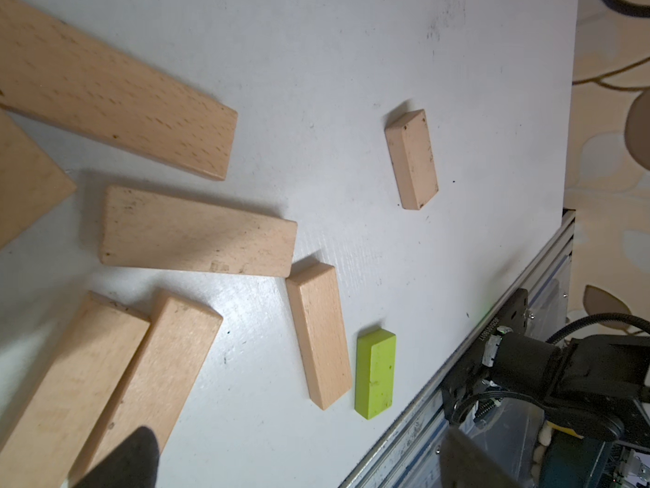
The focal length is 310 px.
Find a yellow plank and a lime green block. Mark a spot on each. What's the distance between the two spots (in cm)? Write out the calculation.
Yellow plank: at (11, 56), depth ≈ 9.4 cm
Lime green block: at (376, 345), depth ≈ 22.9 cm
Difference across the image ≈ 18.4 cm
Depth difference = 22.9 − 9.4 = 13.5 cm
Straight-line distance = √(difference across the image² + depth difference²) = √(18.4² + 13.5²) = 22.8 cm
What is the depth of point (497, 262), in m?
0.361
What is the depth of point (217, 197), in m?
0.153
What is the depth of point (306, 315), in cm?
18.3
